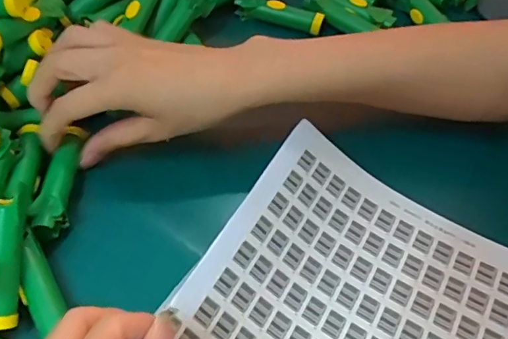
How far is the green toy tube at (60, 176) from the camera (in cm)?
31.0
